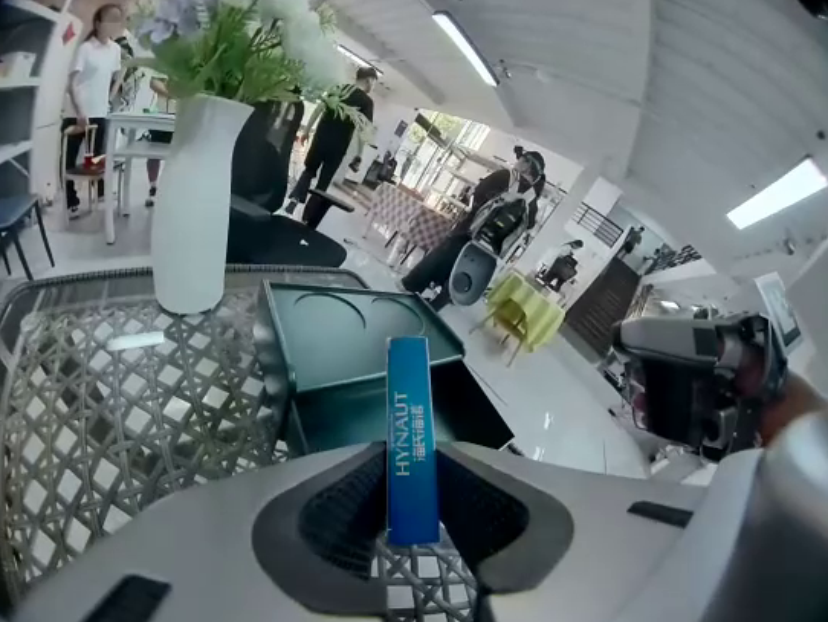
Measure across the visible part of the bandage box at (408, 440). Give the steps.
Physical size: about 2.0 cm
Edge pixels: (387, 441), (435, 440)
Size in pixels = sqrt((435 - 387)^2 + (441 - 440)^2) = 48 px
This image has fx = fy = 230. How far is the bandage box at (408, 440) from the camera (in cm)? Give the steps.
Distance from the camera = focal length * physical size / size in pixels = 230 * 2.0 / 48 = 9.6 cm
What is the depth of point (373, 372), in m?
0.22
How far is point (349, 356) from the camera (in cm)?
22.1
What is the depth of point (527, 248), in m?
3.25
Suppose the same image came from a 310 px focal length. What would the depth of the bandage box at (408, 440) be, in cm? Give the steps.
Distance from the camera = focal length * physical size / size in pixels = 310 * 2.0 / 48 = 12.9 cm
